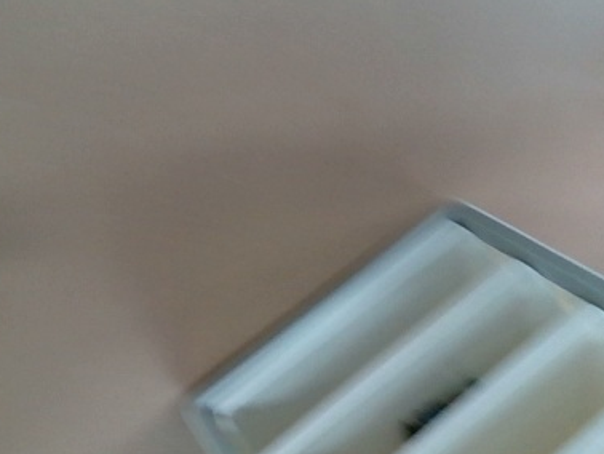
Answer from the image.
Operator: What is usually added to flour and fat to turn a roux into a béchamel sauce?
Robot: Milk.
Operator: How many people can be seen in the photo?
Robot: None.
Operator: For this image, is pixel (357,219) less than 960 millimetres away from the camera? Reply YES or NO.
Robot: YES
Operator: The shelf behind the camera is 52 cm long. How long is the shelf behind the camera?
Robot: 52 cm.
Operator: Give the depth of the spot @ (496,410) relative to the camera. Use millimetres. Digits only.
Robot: 435
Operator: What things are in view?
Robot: A pale tray with long compartments, a small dark object inside it, and a plain brownish surface.
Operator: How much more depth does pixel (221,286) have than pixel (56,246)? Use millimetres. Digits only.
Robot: 83
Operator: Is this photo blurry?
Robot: Yes, it's blurry.
